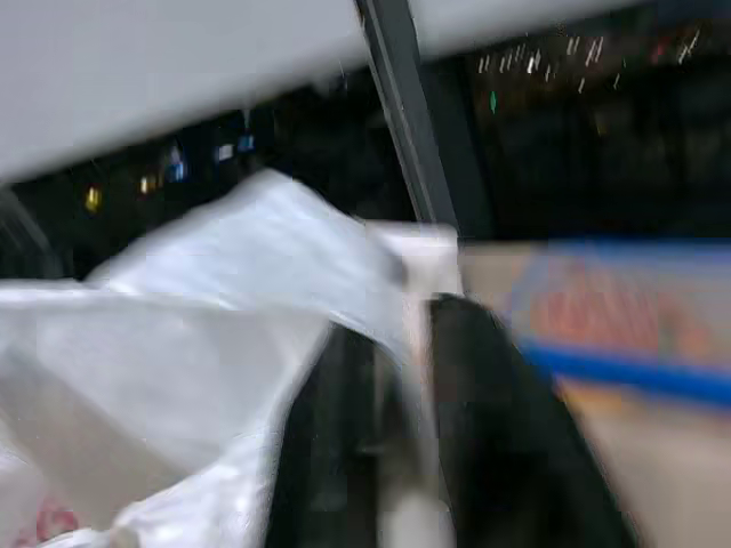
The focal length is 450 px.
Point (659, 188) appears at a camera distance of 34.3 inches.
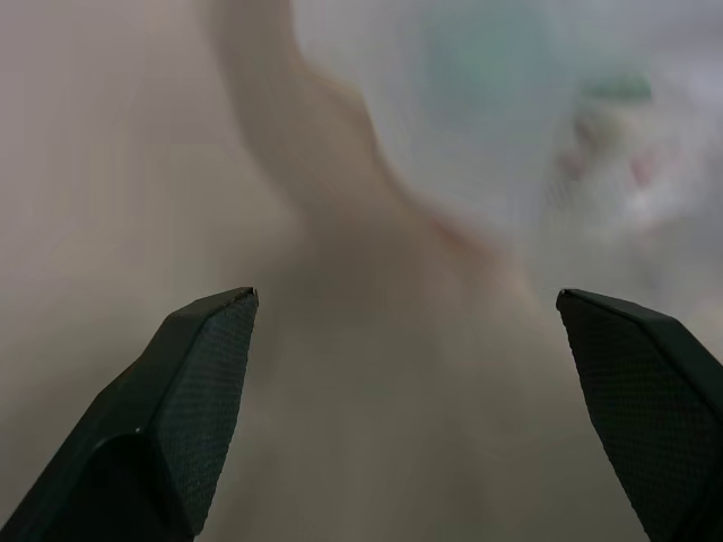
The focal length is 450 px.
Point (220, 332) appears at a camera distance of 3.1 inches.
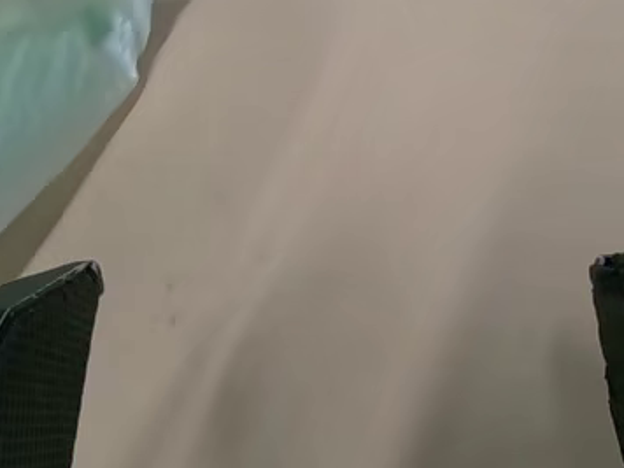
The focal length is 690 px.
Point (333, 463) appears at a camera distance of 5.3 inches.
